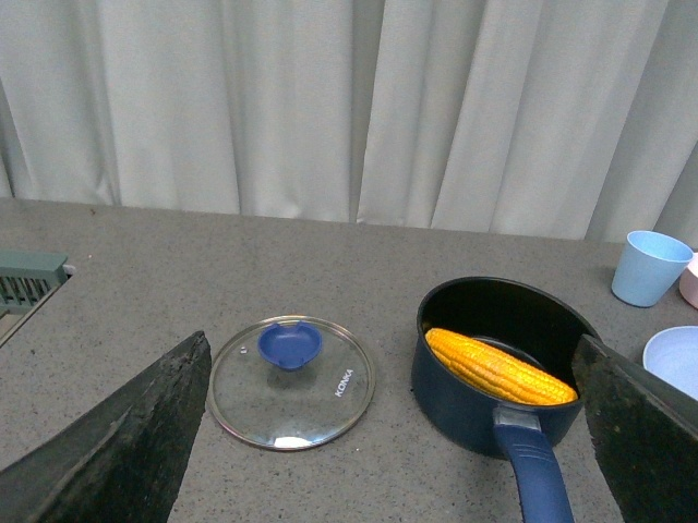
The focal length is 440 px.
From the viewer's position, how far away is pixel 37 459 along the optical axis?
62mm

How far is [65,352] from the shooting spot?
45.7cm

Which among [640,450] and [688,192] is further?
[688,192]

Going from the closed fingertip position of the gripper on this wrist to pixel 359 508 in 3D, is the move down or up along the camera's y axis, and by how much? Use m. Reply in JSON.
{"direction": "down", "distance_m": 0.170}

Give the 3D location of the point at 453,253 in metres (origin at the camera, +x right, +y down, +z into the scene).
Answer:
(0.161, -0.023, 0.671)

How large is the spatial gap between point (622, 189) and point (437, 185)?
0.304 m

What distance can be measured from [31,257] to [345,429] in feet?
1.657

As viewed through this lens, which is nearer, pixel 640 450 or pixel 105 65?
pixel 640 450

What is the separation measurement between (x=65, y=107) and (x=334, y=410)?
1.988 ft

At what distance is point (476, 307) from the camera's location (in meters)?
0.477

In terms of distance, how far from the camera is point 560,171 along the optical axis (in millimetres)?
659

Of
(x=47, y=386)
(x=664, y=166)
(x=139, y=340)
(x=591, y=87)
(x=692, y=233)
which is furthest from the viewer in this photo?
(x=692, y=233)

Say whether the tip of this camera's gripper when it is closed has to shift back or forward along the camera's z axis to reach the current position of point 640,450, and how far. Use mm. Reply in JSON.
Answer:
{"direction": "back", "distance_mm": 23}

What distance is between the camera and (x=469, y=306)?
475 millimetres

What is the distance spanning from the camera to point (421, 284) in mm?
597

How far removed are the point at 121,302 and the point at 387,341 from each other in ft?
1.072

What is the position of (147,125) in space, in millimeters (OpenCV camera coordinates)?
(-305, -217, 658)

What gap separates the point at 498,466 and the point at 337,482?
141mm

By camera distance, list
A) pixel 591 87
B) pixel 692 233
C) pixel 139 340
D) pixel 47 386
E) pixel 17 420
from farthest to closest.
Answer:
pixel 692 233 > pixel 591 87 > pixel 139 340 > pixel 47 386 > pixel 17 420

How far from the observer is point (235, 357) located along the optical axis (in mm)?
460

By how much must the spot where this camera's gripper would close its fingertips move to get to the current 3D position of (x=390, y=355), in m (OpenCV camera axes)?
(0.037, 0.078, 0.379)

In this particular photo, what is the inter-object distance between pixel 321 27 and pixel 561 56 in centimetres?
32.3

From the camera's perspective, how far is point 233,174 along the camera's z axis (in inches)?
27.42

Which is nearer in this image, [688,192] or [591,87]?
[591,87]

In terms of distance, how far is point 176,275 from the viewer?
22.92 inches

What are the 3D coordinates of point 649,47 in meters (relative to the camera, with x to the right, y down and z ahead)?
(0.402, -0.295, 0.575)

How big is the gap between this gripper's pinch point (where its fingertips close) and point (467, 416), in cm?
29.6
